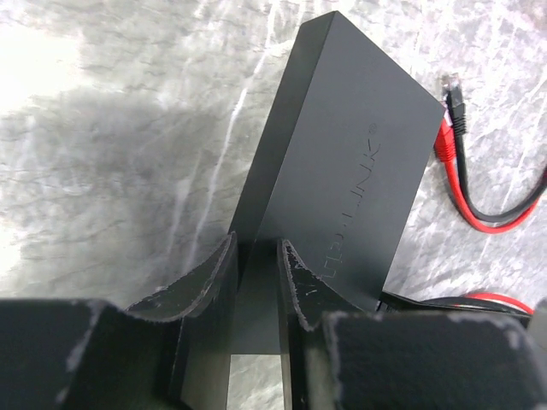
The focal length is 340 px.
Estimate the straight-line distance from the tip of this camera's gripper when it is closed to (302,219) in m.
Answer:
0.023

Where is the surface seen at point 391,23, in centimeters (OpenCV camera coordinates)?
(7.0, -10.8, 19.5)

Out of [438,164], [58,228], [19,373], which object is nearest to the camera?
[19,373]

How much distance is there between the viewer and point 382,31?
0.631 ft

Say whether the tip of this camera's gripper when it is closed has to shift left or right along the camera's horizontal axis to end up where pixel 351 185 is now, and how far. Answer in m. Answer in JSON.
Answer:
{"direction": "right", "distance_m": 0.045}

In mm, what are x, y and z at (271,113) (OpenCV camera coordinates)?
(0, -45, 161)

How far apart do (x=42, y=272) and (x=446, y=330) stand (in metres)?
0.140

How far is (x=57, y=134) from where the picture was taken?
11.9cm

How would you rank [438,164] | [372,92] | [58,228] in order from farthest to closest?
1. [438,164]
2. [372,92]
3. [58,228]

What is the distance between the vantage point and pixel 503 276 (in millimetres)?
358

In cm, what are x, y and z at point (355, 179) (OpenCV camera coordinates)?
(4.2, -1.4, 16.8)

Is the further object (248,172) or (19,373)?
(248,172)

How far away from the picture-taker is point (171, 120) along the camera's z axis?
0.139 meters

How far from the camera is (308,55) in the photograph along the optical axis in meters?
0.148

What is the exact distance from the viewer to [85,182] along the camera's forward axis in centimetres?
12.7

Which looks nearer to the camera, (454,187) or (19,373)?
(19,373)

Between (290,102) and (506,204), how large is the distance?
0.286m

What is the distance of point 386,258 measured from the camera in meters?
0.194

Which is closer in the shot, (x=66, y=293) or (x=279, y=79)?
(x=66, y=293)

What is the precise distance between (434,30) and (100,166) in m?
0.218

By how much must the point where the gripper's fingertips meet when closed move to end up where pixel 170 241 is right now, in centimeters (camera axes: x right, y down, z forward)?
(-4.0, -0.2, 0.1)

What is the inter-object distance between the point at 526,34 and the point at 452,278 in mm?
216

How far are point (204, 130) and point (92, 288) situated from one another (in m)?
0.081

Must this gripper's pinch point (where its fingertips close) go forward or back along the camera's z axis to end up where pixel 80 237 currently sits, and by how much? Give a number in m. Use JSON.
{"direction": "back", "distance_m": 0.019}

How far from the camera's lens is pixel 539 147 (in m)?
0.339

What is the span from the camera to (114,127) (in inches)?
5.06
